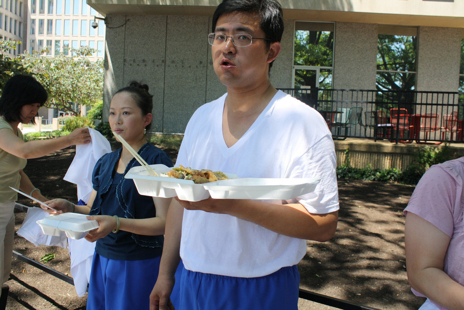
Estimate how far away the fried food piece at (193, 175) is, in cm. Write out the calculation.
Endpoints: (170, 170), (228, 178)
True size ≈ 20.3 cm
Size in the image = √((228 − 170)² + (178 − 170)²) = 59 px
Focal length ≈ 370 px
Depth = focal length × true size / size in the image = 370 × 20.3 / 59 = 127.3 cm
